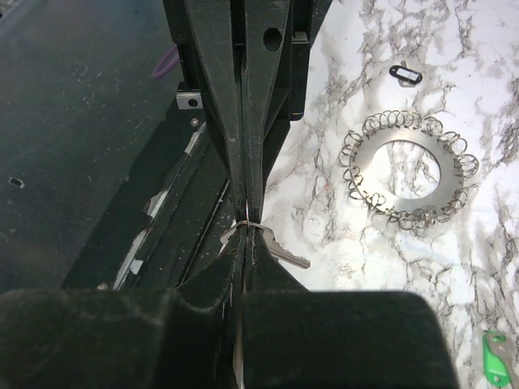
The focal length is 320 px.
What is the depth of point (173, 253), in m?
0.368
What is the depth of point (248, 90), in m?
0.140
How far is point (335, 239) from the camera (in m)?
0.367
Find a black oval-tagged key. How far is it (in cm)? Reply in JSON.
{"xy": [402, 73], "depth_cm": 46.9}
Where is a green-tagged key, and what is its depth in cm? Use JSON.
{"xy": [498, 348], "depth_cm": 31.2}
